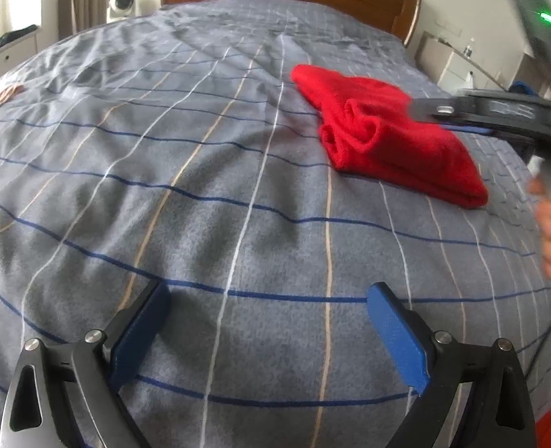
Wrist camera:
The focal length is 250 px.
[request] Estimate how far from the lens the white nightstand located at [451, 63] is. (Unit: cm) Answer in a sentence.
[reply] The white nightstand located at [451, 63] has a depth from the camera of 105.2 cm.
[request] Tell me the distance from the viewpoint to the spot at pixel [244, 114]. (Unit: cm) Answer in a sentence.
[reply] Along the camera's viewing axis, the spot at pixel [244, 114] is 20.5 cm out.
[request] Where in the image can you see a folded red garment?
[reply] [391, 139]
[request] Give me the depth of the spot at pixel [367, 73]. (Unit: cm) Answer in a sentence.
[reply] In camera coordinates, the spot at pixel [367, 73] has a depth of 46.1 cm.
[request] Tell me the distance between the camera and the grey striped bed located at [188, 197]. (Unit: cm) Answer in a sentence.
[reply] The grey striped bed located at [188, 197] is at a depth of 13.2 cm.
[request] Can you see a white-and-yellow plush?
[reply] No
